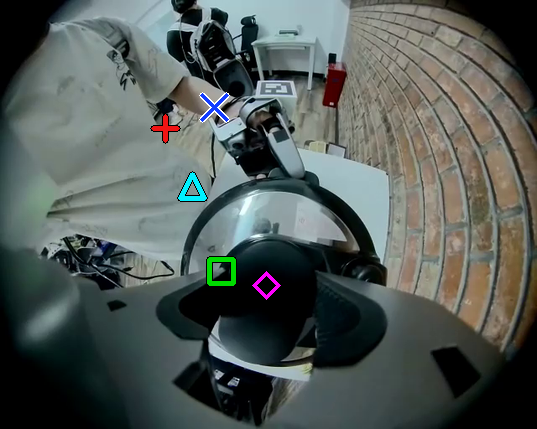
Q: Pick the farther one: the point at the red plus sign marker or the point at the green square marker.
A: The farther one is the point at the red plus sign marker.
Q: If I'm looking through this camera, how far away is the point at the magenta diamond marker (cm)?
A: That's 7.4 cm.
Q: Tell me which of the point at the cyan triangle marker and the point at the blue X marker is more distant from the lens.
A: The point at the cyan triangle marker is further.
